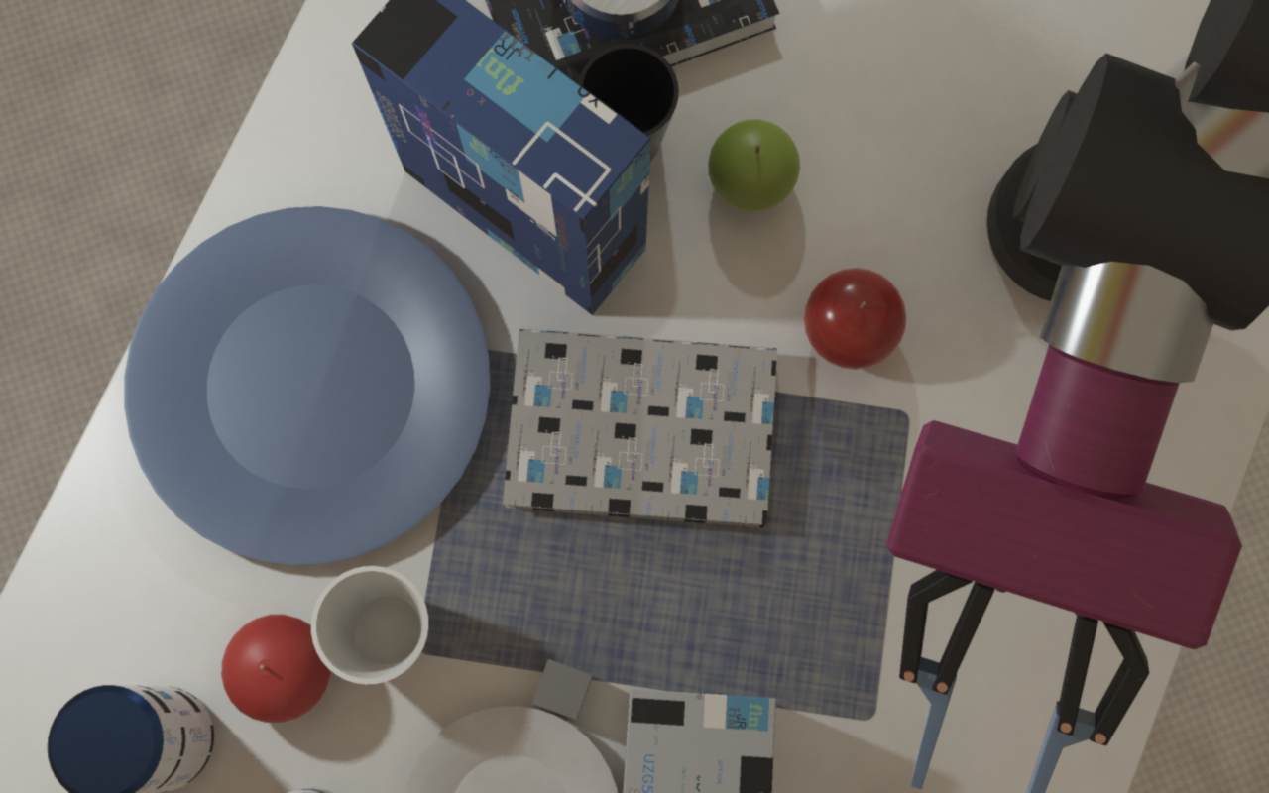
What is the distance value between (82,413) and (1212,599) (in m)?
1.66

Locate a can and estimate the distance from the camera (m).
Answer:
(130, 739), 0.893 m

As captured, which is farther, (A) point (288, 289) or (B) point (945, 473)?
(A) point (288, 289)

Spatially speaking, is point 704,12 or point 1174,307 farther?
point 704,12

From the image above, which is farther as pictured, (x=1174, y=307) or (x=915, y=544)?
(x=915, y=544)

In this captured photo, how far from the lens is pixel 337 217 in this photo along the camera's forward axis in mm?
1061

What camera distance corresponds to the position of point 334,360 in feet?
3.46

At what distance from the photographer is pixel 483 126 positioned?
0.86m

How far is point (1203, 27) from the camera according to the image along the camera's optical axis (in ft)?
2.07

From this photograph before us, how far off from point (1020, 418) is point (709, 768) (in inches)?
12.65

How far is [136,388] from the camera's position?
1039 mm

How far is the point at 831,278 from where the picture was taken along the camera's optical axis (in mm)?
1024

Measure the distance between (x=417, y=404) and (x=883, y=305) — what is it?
31.3 cm

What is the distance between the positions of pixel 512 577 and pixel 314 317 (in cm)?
22.1

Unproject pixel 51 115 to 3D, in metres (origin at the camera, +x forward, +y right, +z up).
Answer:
(2.086, -0.774, 0.373)

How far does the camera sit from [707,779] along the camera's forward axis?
36.69 inches

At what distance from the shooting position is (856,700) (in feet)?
3.34

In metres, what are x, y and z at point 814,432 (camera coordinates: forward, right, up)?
(1.052, 0.120, -0.024)
